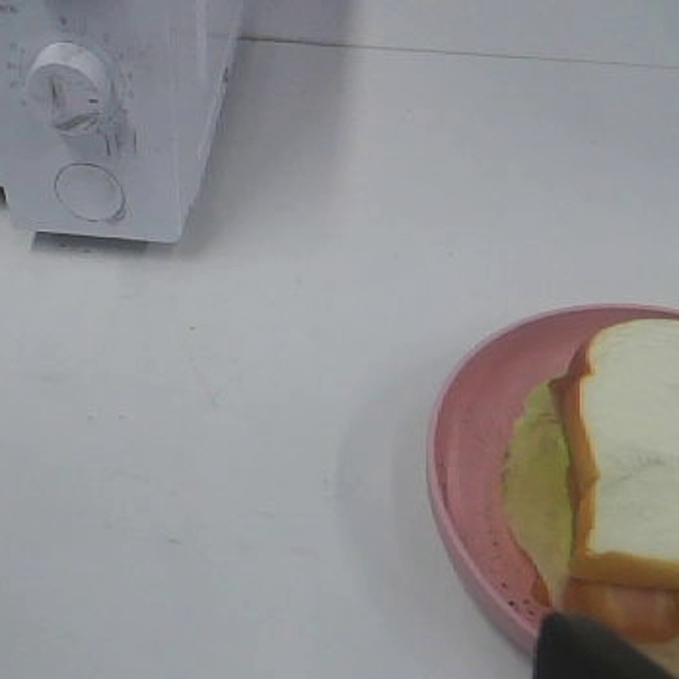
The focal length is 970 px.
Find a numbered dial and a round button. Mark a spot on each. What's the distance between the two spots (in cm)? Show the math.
Numbered dial: at (67, 78), depth ≈ 43.5 cm
Round button: at (88, 189), depth ≈ 50.1 cm
Offset in the image plane ≈ 3.3 cm
Depth offset = 50.1 − 43.5 = 6.6 cm
Total distance = √(offset in the image plane² + depth offset²) = √(3.3² + 6.6²) = 7.4 cm
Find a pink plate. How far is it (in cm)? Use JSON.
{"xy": [481, 399], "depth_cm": 45.3}
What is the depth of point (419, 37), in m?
0.698
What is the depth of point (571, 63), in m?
0.681
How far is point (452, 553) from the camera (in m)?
0.404
